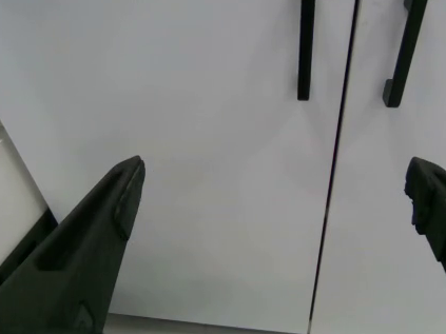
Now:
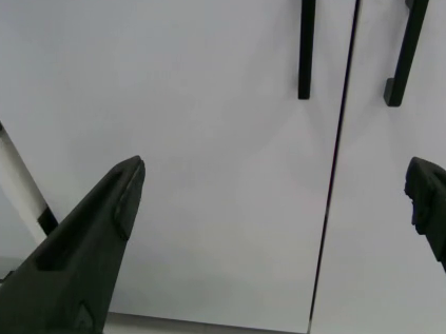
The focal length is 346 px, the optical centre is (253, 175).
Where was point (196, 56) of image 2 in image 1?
[196, 57]
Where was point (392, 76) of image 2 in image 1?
[391, 77]
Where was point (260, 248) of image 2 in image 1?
[260, 248]
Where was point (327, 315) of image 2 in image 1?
[327, 316]
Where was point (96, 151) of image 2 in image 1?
[96, 151]
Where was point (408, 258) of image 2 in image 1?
[407, 259]
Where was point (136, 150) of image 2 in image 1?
[136, 150]
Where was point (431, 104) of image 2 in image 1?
[430, 105]
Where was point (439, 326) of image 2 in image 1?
[438, 326]
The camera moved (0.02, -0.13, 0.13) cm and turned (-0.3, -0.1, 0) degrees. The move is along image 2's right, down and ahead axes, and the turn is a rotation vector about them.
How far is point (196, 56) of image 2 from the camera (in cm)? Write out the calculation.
Same point in image 1: (196, 57)
Lens distortion: small
With the camera's turn undone = (196, 57) rotated by (0.3, 0.1, 0) degrees = (197, 55)
Shift in x = 197 - 196 = 1 px, too small to triangulate
Depth by eye ≈ 34.0 cm
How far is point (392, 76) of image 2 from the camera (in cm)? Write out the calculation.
Same point in image 1: (391, 77)
Lens distortion: small
With the camera's turn undone = (391, 77) rotated by (0.3, 0.1, 0) degrees = (392, 75)
Shift in y = 75 - 76 = -1 px, too small to triangulate
Depth by eye ≈ 33.9 cm
